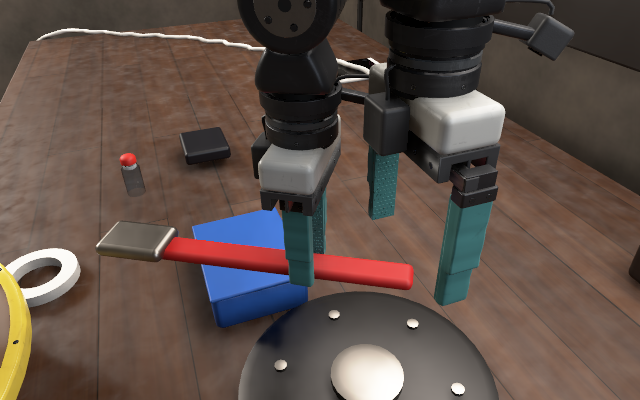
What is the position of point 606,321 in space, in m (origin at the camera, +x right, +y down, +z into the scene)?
(0.410, 0.174, 0.689)

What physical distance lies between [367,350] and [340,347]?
4.0 centimetres

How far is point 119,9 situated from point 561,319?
300.5 centimetres

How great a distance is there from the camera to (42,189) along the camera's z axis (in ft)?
3.332

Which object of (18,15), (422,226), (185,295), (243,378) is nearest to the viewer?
(243,378)

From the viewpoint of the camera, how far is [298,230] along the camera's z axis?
0.445 meters

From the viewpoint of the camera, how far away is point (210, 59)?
1.729 metres

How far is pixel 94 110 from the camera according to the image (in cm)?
136.2

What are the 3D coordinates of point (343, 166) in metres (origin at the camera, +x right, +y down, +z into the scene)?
(0.052, -0.075, 1.072)

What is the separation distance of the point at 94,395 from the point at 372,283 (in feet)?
1.283

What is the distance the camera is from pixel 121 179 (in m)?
1.044

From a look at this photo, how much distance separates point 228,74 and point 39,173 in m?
0.707

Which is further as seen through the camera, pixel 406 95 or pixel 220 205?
pixel 220 205

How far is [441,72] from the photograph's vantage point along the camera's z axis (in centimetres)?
30.6

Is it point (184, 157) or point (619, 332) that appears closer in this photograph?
point (619, 332)

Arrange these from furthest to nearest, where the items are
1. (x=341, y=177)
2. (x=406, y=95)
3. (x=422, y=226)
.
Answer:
(x=341, y=177)
(x=422, y=226)
(x=406, y=95)

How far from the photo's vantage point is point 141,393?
607 millimetres

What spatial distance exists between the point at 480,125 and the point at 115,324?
609mm

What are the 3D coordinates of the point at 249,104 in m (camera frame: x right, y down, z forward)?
(-0.201, -0.273, 1.377)

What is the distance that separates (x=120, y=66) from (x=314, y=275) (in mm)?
1474

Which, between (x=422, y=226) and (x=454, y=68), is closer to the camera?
(x=454, y=68)

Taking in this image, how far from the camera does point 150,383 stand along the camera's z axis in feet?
2.029

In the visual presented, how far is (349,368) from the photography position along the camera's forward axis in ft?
1.963
